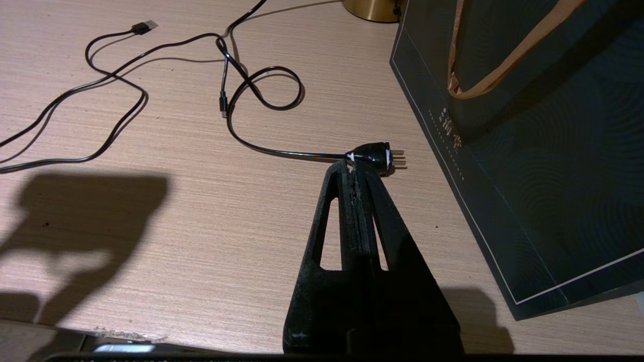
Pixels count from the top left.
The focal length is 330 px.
The distance separating the black plug at (375, 155) and pixel (414, 64) is roughly 122 millimeters.
The black plug at (375, 155) and pixel (485, 308) differ in depth, and the closer of them is pixel (485, 308).
The depth at pixel (414, 64) is 361 millimeters.
Along the camera's viewing axis, pixel (455, 46) is 246 millimeters out.
Measured from the camera, the closer of pixel (108, 143) and pixel (135, 77) is pixel (108, 143).
By my estimate, pixel (121, 118) is 353 millimeters from the camera.
As the crow flies, pixel (438, 199) to pixel (121, 118) is 346 millimeters.
